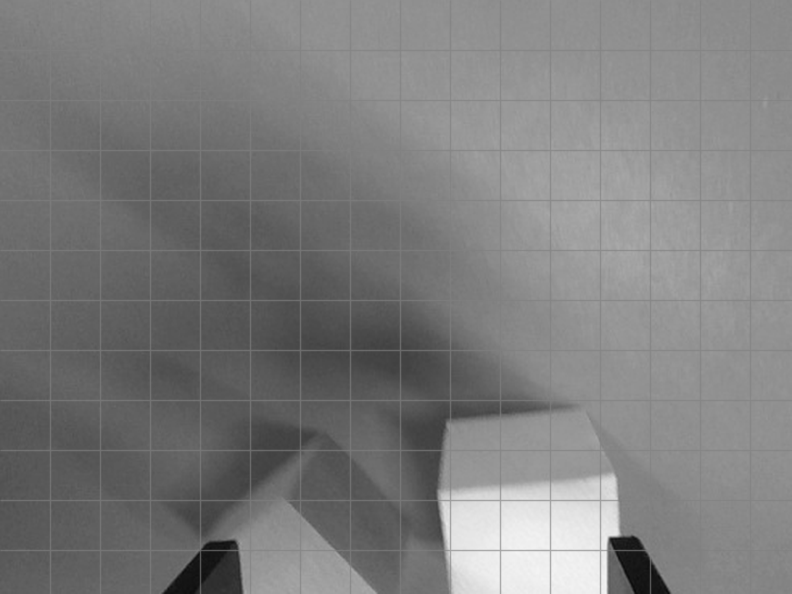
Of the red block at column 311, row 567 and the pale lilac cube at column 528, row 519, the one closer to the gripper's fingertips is the pale lilac cube.
